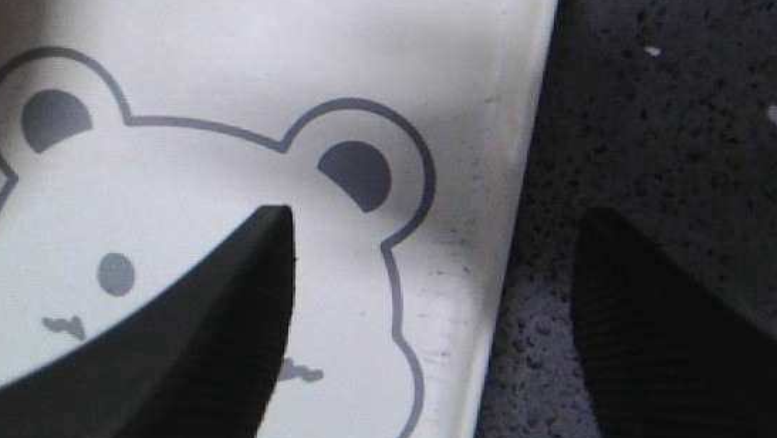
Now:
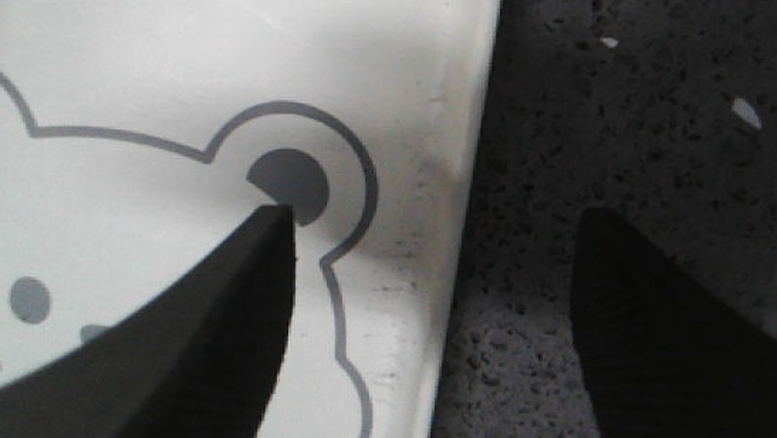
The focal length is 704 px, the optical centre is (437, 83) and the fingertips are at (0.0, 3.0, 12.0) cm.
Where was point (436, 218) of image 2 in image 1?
[490, 208]
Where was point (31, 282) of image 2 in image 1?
[118, 258]
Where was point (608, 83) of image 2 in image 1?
[651, 88]
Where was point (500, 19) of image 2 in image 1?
[554, 27]
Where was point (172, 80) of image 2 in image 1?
[254, 76]
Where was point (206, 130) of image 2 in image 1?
[283, 122]
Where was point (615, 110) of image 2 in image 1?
[657, 113]
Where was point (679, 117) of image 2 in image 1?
[717, 121]
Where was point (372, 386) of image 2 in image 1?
[425, 363]
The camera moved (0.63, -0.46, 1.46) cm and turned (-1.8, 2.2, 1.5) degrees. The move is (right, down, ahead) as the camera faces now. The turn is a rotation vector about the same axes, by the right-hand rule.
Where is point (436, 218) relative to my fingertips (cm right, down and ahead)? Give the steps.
In image 1: (490, 208)
Lens distortion: small
Corrected for the turn = (490, 208) rotated by (1.8, -2.2, -1.5) degrees = (466, 184)
Shift in y = 184 - 218 = -34 px
Pixels from centre = 184 - 83 = 101 px
Depth = (focal length * move down - pixels from centre * move ahead) / shift = (704 * (-0.46) - 101 * 1.46) / (-34) = (-323.84 - 147.46) / (-34) = -471.3 / (-34) = 13.9 cm
Right of the camera = (x - centre x) * depth / focal length = (436 - 437) * 13.9 / 704 = 0.0 cm
Down from the camera = (y - centre y) * depth / focal length = (218 - 83) * 13.9 / 704 = 2.7 cm
Offset = (right, down, depth) - fingertips = (0.0, 2.7, 13.9) - (0.0, 3.0, 12.0) = (0.0, -0.3, 1.9) cm
Between the fingers? no
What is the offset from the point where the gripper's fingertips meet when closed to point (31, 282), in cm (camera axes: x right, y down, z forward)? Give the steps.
In image 1: (118, 258)
Lens distortion: small
Corrected for the turn = (118, 258) rotated by (1.8, -2.2, -1.5) degrees = (92, 246)
Shift in x = 92 - 31 = 61 px
Pixels from centre = 92 - 437 = -345 px
Depth = (focal length * move right - pixels from centre * move ahead) / shift = (704 * 0.63 - (-345) * 1.46) / 61 = (443.52 - (-503.7)) / 61 = 947.22 / 61 = 15.5 cm
Right of the camera ≈ -8.8 cm
Down from the camera ≈ 4.3 cm
Offset = (right, down, depth) - fingertips = (-8.8, 4.3, 15.5) - (0.0, 3.0, 12.0) = (-8.8, 1.3, 3.5) cm
Between the fingers? no
